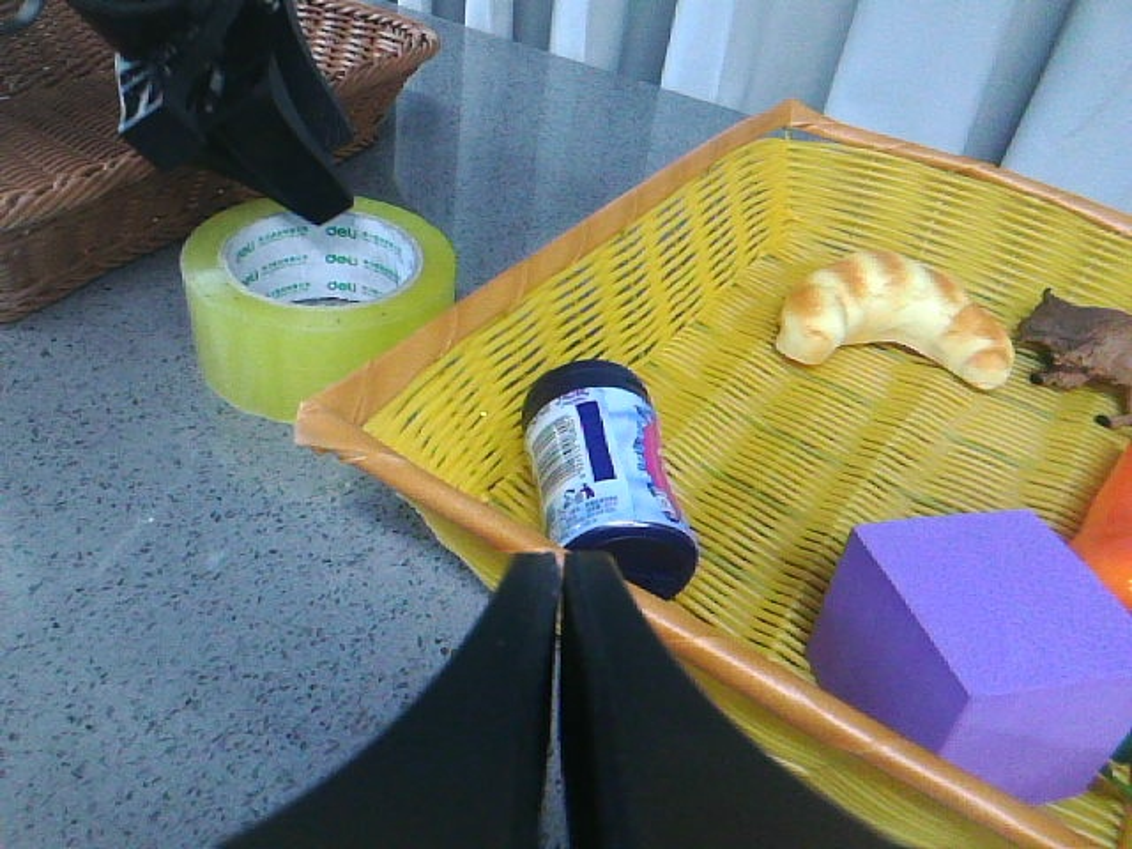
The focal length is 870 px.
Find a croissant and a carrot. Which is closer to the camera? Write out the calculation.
Croissant: pixel (878, 296), depth ≈ 41.8 cm
Carrot: pixel (1102, 543), depth ≈ 29.8 cm
Compare the depths: 29.8 < 41.8
Closer: carrot
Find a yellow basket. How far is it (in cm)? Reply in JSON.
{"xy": [665, 283], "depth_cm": 40.6}
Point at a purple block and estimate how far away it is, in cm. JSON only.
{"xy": [964, 628], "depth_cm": 22.9}
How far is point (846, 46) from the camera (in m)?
0.64
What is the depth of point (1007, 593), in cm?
23.9
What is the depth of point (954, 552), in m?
0.25
